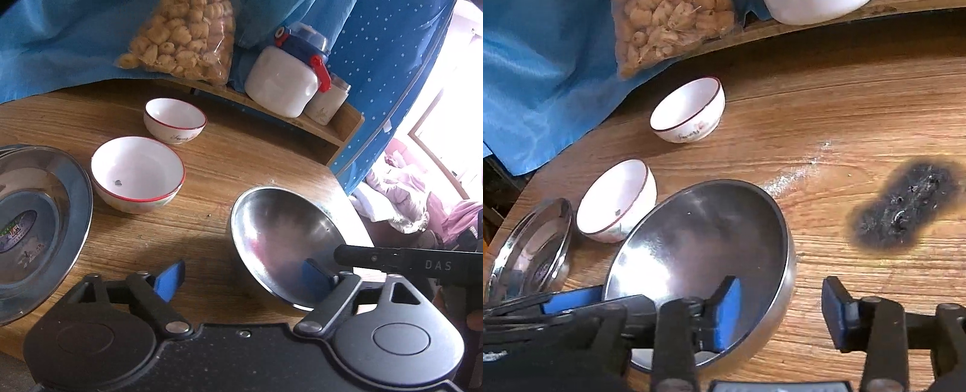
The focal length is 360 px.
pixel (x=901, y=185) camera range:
0.223 metres
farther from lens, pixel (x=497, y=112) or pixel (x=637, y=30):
pixel (x=497, y=112)
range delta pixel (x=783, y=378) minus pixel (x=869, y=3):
-0.096 metres
